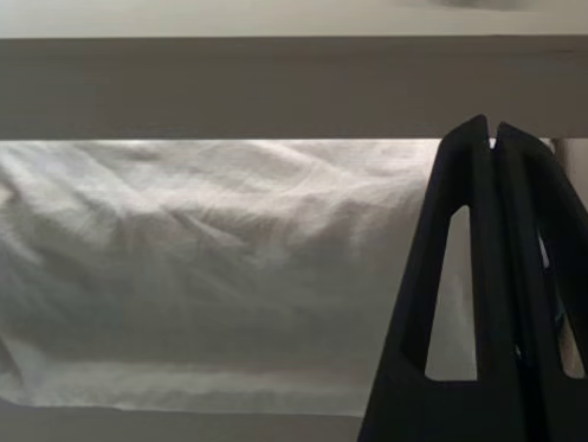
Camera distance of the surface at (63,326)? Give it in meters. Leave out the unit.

0.978

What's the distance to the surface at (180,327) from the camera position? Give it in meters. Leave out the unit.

0.946

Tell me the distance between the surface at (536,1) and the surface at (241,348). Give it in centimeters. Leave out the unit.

55.3

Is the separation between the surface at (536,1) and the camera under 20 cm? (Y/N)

N

